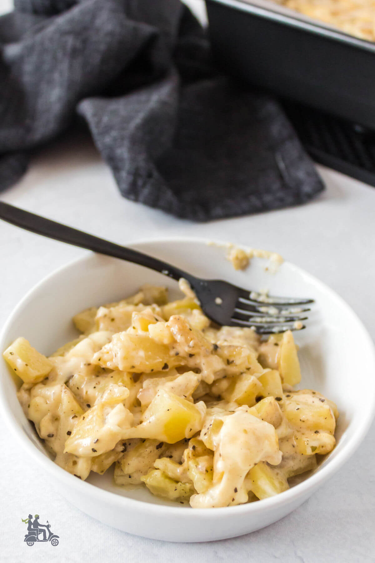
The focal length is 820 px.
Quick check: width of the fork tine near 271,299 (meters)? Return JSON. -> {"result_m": 0.004}
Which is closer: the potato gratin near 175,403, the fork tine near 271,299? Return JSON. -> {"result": "potato gratin"}
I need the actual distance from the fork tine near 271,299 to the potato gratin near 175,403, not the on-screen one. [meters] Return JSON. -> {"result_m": 0.107}
